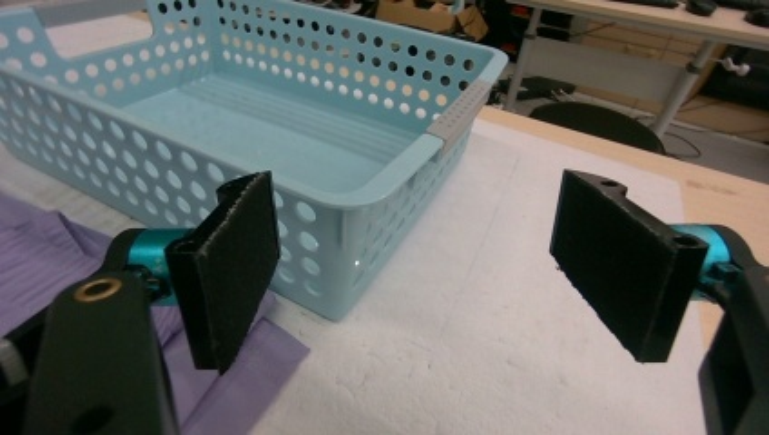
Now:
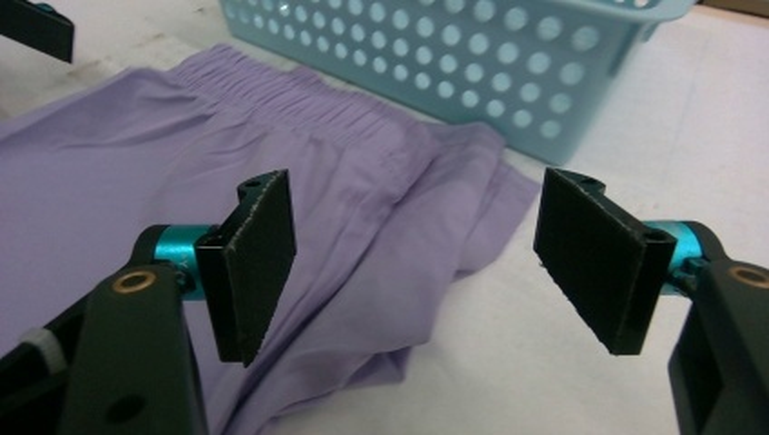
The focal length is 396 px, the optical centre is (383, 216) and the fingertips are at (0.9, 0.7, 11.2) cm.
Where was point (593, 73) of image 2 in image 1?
[325, 243]
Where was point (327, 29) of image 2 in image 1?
[94, 167]
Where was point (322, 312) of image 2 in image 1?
out of view
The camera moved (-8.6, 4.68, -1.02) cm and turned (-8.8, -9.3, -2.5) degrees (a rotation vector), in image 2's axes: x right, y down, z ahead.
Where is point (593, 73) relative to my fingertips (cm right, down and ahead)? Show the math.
Match in image 1: (325, 243)
Lens distortion: small
With the camera's turn undone = (325, 243) rotated by (8.8, 9.3, 2.5) degrees = (390, 181)
Parallax in x = 390 - 593 = -203 px
Pixels from centre = 390 - 383 = 7 px
Depth = (focal length × move right - pixels from centre × move ahead) / parallax = (396 × (-8.6) - 7 × (-1.02)) / (-203) = (-3405.6 - (-7.14)) / (-203) = -3398.46 / (-203) = 16.7 cm
Right of the camera ≈ 9.0 cm
Down from the camera ≈ -6.1 cm
Offset = (right, down, depth) - fingertips = (9.0, -6.1, 16.7) - (0.9, 0.7, 11.2) = (8.1, -6.8, 5.5) cm
Would the fingertips close on that exact spot? no
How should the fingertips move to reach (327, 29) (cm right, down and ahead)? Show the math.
Match in image 1: (94, 167)
Lens distortion: small
With the camera's turn undone = (94, 167) rotated by (8.8, 9.3, 2.5) degrees = (179, 101)
Parallax in x = 179 - 327 = -148 px
Pixels from centre = 179 - 383 = -204 px
Depth = (focal length × move right - pixels from centre × move ahead) / parallax = (396 × (-8.6) - (-204) × (-1.02)) / (-148) = (-3405.6 - 208.08) / (-148) = -3613.68 / (-148) = 24.4 cm
Right of the camera = (x - centre x) × depth / focal length = (327 - 383) × 24.4 / 396 = -3.5 cm
Down from the camera = (y - centre y) × depth / focal length = (29 - 216) × 24.4 / 396 = -11.5 cm
Offset = (right, down, depth) - fingertips = (-3.5, -11.5, 24.4) - (0.9, 0.7, 11.2) = (-4.4, -12.2, 13.2) cm
Would the fingertips close on that exact spot? no
